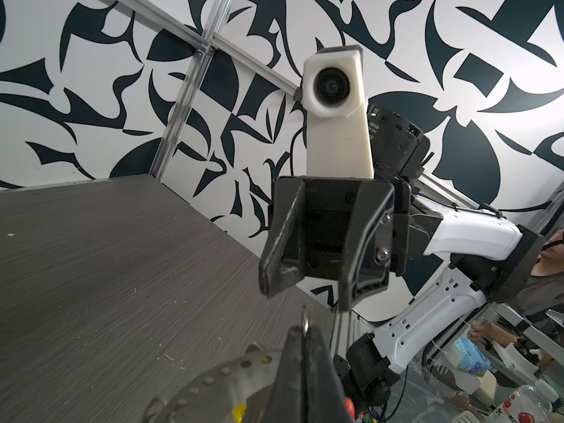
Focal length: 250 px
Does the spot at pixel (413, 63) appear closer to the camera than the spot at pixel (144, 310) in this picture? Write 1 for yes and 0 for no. 0
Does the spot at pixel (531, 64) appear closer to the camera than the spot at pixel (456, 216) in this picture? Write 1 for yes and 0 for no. 0
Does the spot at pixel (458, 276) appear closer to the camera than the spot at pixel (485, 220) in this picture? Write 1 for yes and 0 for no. 0
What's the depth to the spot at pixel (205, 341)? 48.0 centimetres
